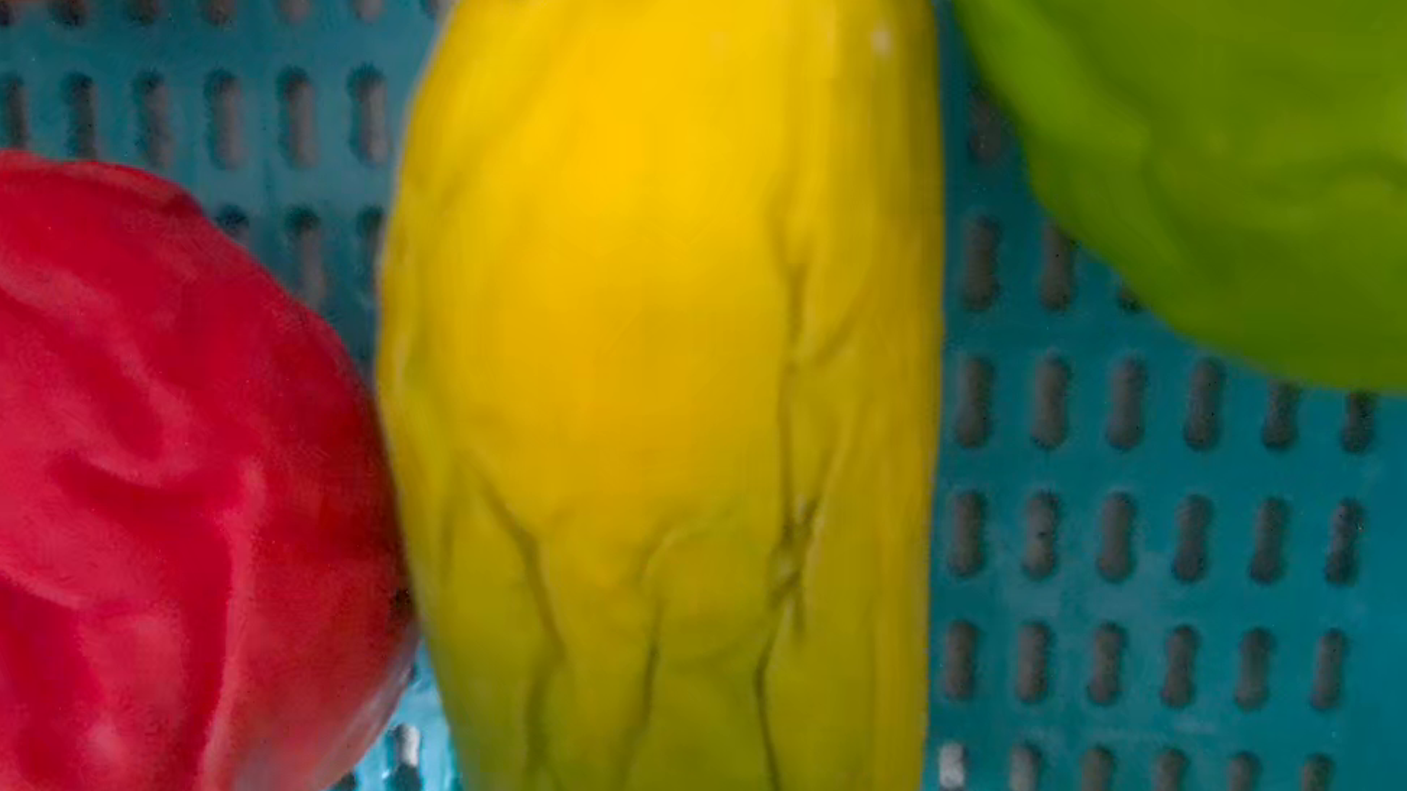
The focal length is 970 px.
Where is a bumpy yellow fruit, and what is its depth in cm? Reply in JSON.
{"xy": [670, 198], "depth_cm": 6.5}
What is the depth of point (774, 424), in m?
0.069
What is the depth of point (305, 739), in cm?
8.5
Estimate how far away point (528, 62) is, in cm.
6.6
